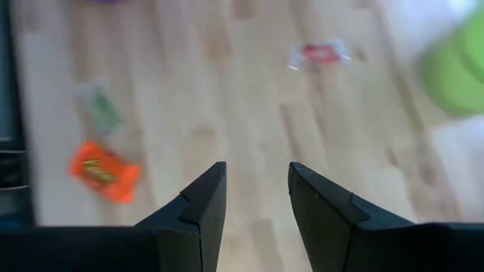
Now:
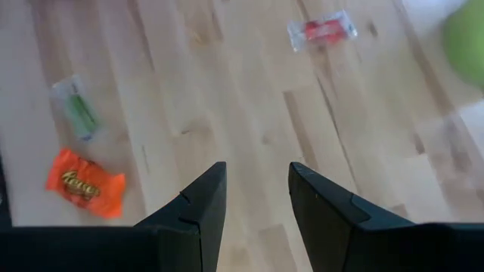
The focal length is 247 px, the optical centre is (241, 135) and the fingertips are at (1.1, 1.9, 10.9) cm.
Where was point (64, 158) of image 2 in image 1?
[85, 148]
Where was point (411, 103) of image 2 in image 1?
[389, 123]
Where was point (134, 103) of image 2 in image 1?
[150, 105]
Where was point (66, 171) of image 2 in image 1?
[87, 159]
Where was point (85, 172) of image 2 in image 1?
[103, 161]
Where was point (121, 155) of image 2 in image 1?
[136, 149]
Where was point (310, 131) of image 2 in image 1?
[300, 141]
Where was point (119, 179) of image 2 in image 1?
[133, 169]
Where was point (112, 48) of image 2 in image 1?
[133, 55]
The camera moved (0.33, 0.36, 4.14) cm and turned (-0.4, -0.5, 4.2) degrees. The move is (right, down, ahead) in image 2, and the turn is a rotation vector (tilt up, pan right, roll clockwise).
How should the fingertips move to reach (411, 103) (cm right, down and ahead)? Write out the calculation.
Same point in image 1: (389, 123)
Lens distortion: small
With the camera's turn undone = (389, 123) rotated by (0.4, 0.5, -4.2) degrees = (391, 110)
Parallax in x = 391 − 411 = -20 px
Pixels from centre = 391 − 241 = 150 px
Depth = (focal length × move right − pixels from centre × move ahead) / parallax = (247 × 0.33 − 150 × 4.14) / (-20) = (81.51 − 621) / (-20) = -539.49 / (-20) = 27.0 cm
Right of the camera ≈ 18.8 cm
Down from the camera ≈ -3.5 cm
From the fingertips = (right, down, depth) − fingertips = (18.8, -3.5, 27.0) − (1.1, 1.9, 10.9) = (17.7, -5.4, 16.1) cm
Between the fingers? no
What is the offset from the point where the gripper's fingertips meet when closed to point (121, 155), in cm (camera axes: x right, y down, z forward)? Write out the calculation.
Same point in image 1: (136, 149)
Lens distortion: small
With the camera's turn undone = (136, 149) rotated by (0.4, 0.5, -4.2) degrees = (140, 155)
Parallax in x = 140 − 121 = 19 px
Pixels from centre = 140 − 241 = -101 px
Depth = (focal length × move right − pixels from centre × move ahead) / parallax = (247 × 0.33 − (-101) × 4.14) / 19 = (81.51 − (-418.14)) / 19 = 499.65 / 19 = 26.3 cm
Right of the camera = (x − centre x) × depth / focal length = (121 − 241) × 26.3 / 247 = -12.8 cm
Down from the camera = (y − centre y) × depth / focal length = (155 − 135) × 26.3 / 247 = 2.1 cm
From the fingertips = (right, down, depth) − fingertips = (-12.8, 2.1, 26.3) − (1.1, 1.9, 10.9) = (-13.9, 0.2, 15.4) cm
Between the fingers? no
